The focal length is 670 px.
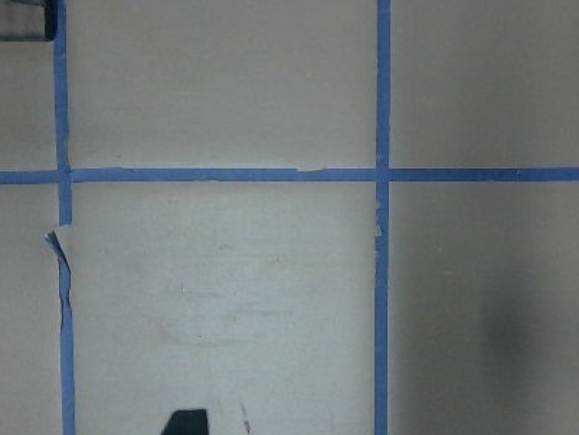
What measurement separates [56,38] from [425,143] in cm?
28.8

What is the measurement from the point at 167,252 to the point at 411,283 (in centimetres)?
18.7

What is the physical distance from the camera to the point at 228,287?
1.710 feet

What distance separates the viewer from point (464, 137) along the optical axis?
48.7cm

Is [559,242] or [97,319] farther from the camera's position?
[97,319]

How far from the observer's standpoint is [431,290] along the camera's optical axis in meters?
0.503

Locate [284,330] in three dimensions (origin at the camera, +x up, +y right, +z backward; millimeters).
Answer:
(-87, -3, -520)

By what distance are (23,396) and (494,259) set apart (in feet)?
1.247

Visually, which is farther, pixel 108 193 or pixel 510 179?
pixel 108 193

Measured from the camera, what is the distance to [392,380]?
1.687 ft

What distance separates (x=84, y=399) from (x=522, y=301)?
34.7cm

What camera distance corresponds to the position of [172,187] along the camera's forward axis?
51.7cm

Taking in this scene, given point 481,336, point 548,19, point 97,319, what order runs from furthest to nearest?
point 97,319, point 481,336, point 548,19

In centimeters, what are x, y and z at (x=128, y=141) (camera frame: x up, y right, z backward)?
(5.8, -12.1, -51.7)

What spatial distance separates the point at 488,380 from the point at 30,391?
0.355m

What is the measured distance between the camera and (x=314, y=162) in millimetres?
503

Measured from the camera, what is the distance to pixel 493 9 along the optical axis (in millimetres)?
474

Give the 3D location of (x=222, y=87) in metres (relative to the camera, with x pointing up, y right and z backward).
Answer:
(0.098, -0.050, -0.504)

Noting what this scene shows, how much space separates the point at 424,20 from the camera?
48.1 cm

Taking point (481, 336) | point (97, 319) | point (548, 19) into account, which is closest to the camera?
point (548, 19)

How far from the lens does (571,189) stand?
482 millimetres

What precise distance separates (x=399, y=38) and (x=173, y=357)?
299 mm
